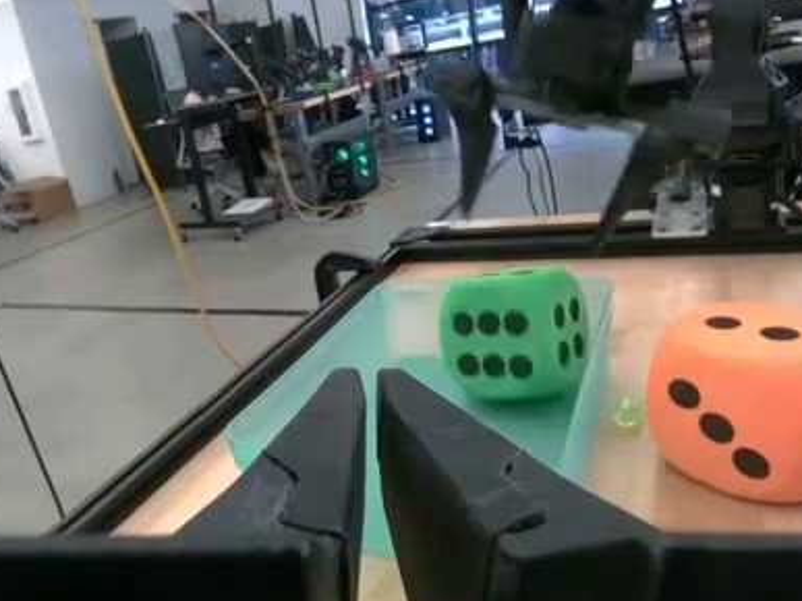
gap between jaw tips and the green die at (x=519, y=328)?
36.4 centimeters

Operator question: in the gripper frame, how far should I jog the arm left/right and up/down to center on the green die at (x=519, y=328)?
right by 13.1 centimeters, down by 13.1 centimeters

